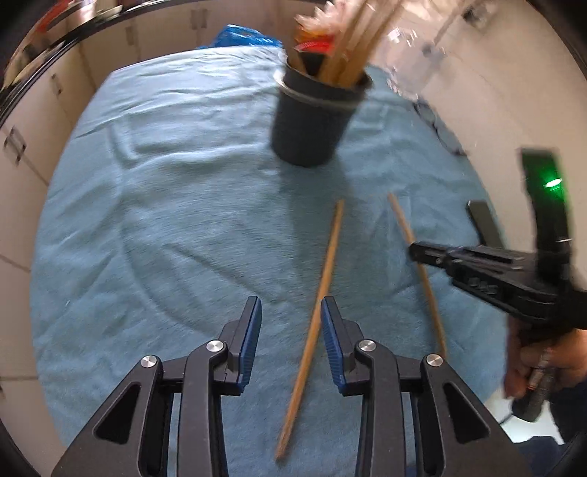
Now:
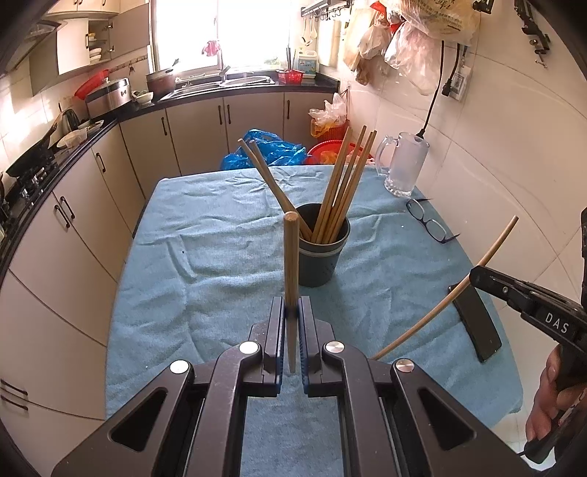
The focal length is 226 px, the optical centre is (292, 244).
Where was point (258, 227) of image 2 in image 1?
[230, 96]
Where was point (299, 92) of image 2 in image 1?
[287, 1]
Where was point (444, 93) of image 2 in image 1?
[464, 17]
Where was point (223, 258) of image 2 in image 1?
[179, 132]
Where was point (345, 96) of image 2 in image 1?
[340, 7]
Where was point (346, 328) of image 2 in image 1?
[357, 229]
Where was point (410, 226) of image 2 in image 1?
[421, 127]
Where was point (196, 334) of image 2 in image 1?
[130, 241]
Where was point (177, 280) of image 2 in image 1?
[112, 168]
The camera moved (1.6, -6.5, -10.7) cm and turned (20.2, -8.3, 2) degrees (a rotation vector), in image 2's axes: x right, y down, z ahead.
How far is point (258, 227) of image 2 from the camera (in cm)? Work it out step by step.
Same point in image 1: (230, 96)
Lens distortion: too large to triangulate
Depth: about 41.8 cm
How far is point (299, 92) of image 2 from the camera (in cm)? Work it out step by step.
Same point in image 1: (287, 1)
Lens distortion: too large to triangulate
Depth: about 114.8 cm
